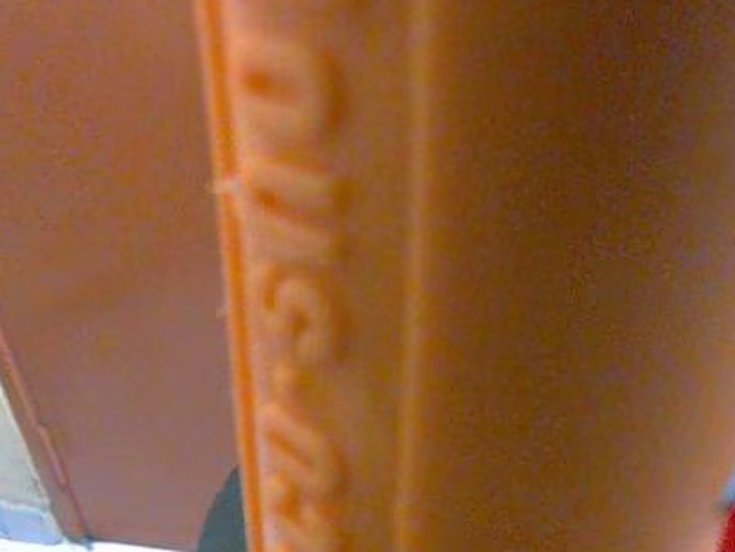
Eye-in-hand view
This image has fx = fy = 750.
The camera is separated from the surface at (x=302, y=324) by 5.5 cm.
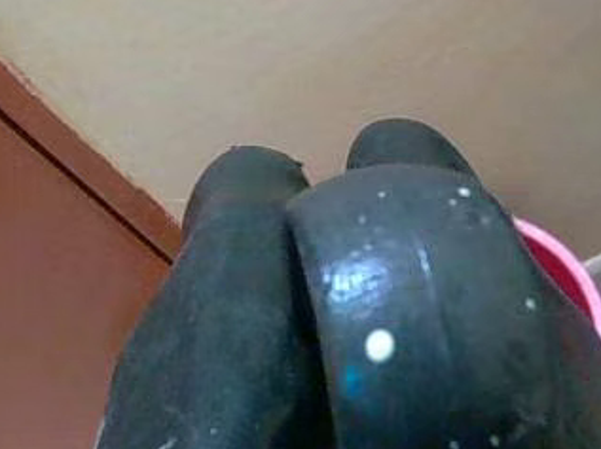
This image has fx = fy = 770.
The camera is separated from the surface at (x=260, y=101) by 58.2 cm.
